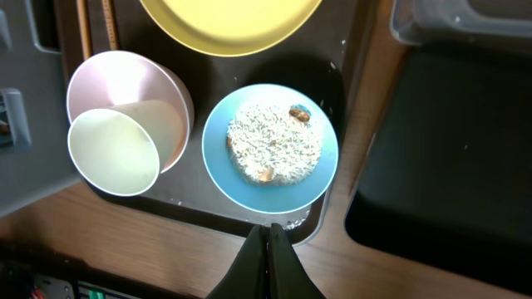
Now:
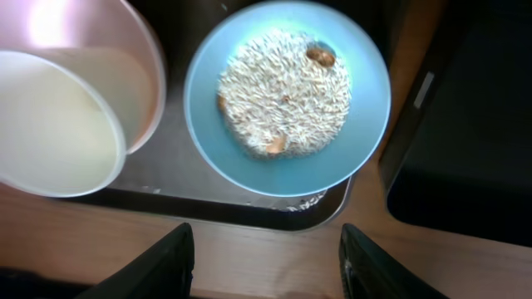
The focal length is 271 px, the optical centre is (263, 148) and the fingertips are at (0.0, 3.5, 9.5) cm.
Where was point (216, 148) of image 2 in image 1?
[222, 174]
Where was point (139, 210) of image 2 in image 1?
[165, 216]
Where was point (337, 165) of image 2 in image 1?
[306, 194]
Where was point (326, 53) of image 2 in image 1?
[303, 112]
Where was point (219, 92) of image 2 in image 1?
[227, 134]
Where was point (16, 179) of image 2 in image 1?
[92, 182]
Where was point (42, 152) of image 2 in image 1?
[110, 166]
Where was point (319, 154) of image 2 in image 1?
[298, 185]
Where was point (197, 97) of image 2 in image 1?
[210, 138]
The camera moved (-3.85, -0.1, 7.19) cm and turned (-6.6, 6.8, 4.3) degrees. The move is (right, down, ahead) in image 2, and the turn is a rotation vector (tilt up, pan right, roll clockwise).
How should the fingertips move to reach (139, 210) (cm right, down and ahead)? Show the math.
Match in image 1: (165, 216)
Lens distortion: small
Without the rotation = (165, 216) rotated by (6.6, -6.8, -4.3) degrees = (134, 195)
Parallax in y = 195 − 210 = -15 px
Pixels from centre = 195 − 148 = 47 px
Depth = (focal length × move down − pixels from centre × move ahead) ÷ parallax = (271 × (-0.1) − 47 × 7.19) ÷ (-15) = (-27.1 − 337.93) ÷ (-15) = -365.03 ÷ (-15) = 24.3 cm
Right of the camera = (x − centre x) × depth ÷ focal length = (139 − 263) × 24.3 ÷ 271 = -11.1 cm
Down from the camera = (y − centre y) × depth ÷ focal length = (210 − 148) × 24.3 ÷ 271 = 5.6 cm
From the fingertips = (right, down, depth) − fingertips = (-11.1, 5.6, 24.3) − (0.0, 3.5, 9.5) = (-11.1, 2.1, 14.8) cm
Between the fingers? no
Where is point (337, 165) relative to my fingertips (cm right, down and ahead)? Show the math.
Match in image 1: (306, 194)
Lens distortion: small
Without the rotation = (306, 194) rotated by (6.6, -6.8, -4.3) degrees = (275, 160)
Parallax in x = 275 − 337 = -62 px
Pixels from centre = 275 − 263 = 12 px
Depth = (focal length × move right − pixels from centre × move ahead) ÷ parallax = (271 × (-3.85) − 12 × 7.19) ÷ (-62) = (-1043.35 − 86.28) ÷ (-62) = -1129.63 ÷ (-62) = 18.2 cm
Right of the camera = (x − centre x) × depth ÷ focal length = (337 − 263) × 18.2 ÷ 271 = 5.0 cm
Down from the camera = (y − centre y) × depth ÷ focal length = (165 − 148) × 18.2 ÷ 271 = 1.1 cm
From the fingertips = (right, down, depth) − fingertips = (5.0, 1.1, 18.2) − (0.0, 3.5, 9.5) = (5.0, -2.4, 8.7) cm
Between the fingers? no
